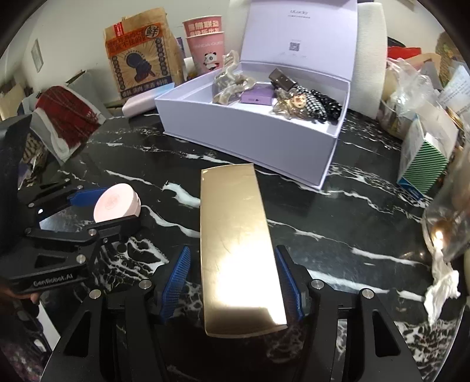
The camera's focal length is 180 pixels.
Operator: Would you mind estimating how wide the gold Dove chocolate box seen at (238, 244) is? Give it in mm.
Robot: 42
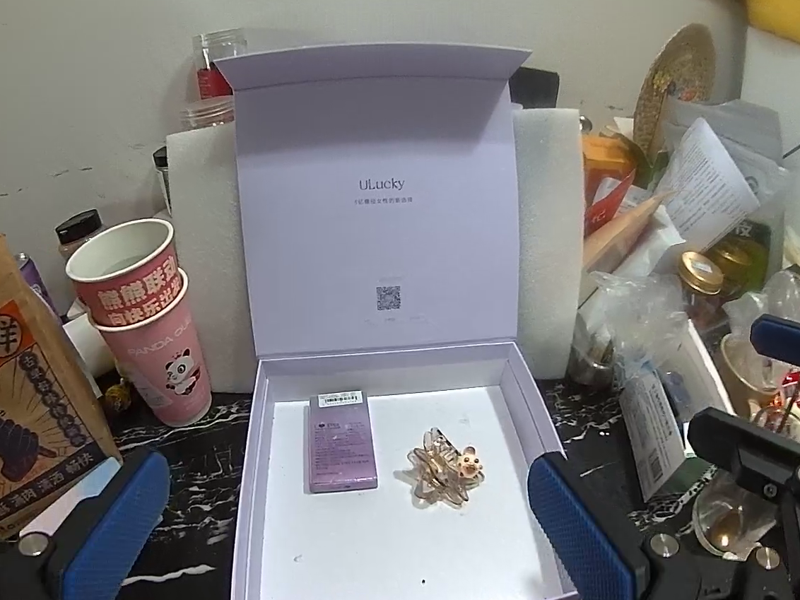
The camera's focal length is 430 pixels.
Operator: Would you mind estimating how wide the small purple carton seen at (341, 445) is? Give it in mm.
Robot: 56
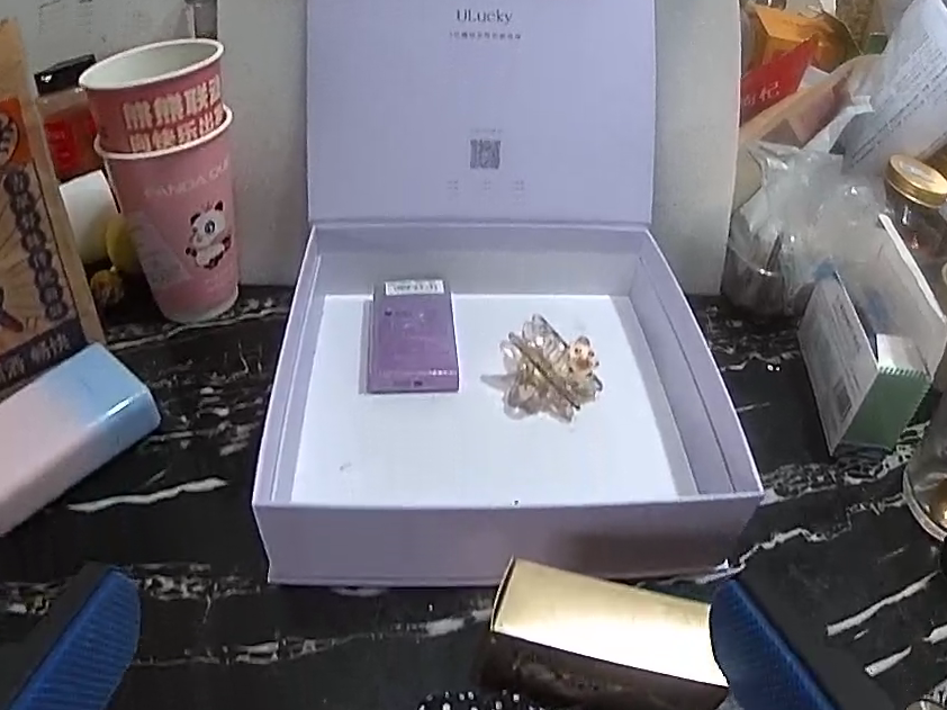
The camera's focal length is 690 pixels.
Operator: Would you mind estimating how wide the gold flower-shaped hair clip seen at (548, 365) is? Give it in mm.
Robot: 53
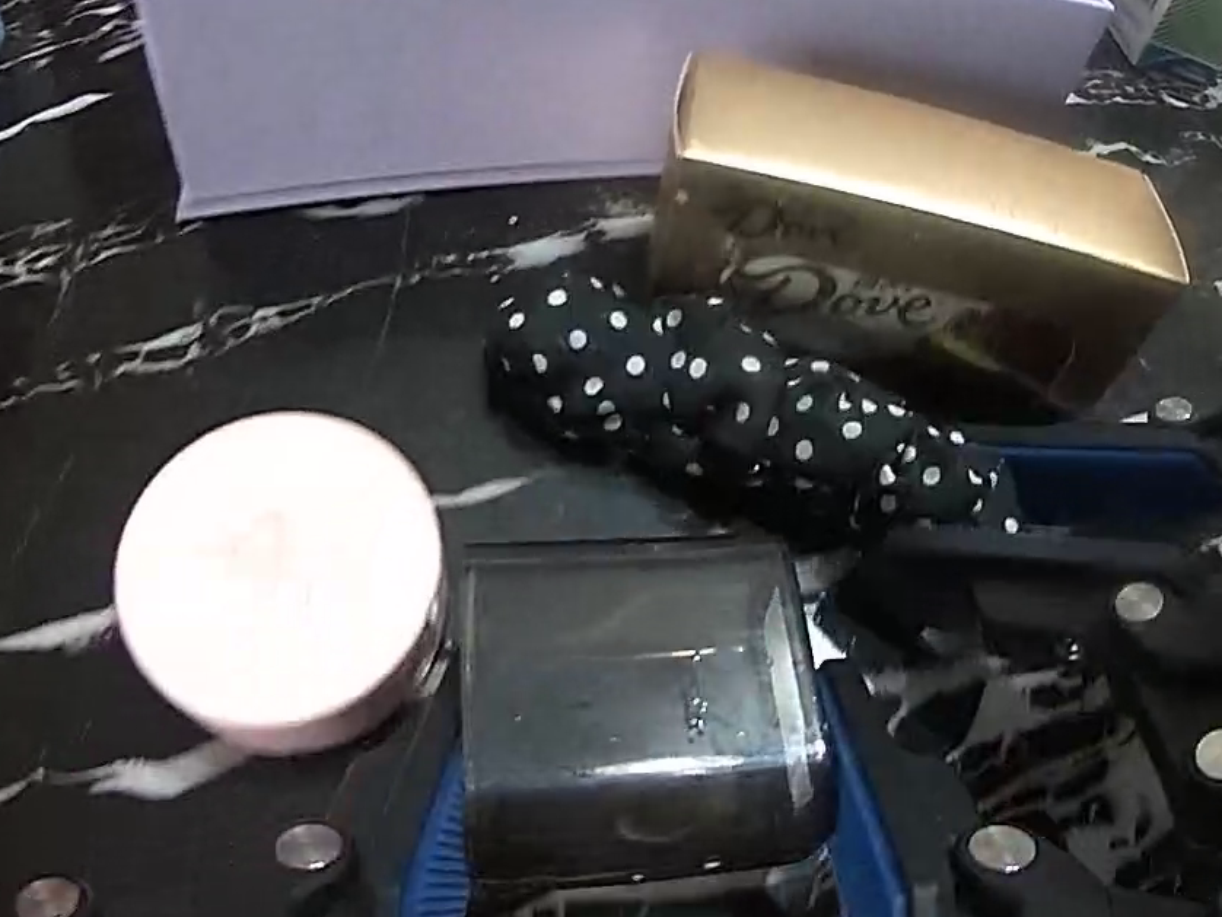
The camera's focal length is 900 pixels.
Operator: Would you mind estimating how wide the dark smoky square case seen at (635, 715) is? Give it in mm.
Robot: 42
